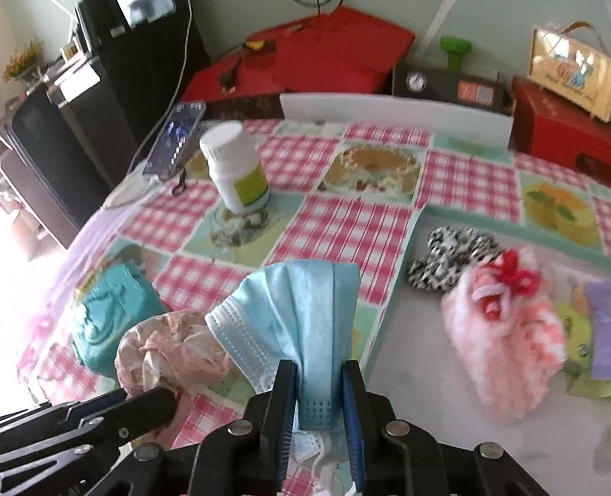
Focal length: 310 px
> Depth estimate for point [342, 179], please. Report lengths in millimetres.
372mm
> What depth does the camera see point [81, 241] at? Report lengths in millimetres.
413mm
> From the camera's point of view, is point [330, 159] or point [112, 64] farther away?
point [112, 64]
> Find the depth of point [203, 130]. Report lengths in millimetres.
548mm
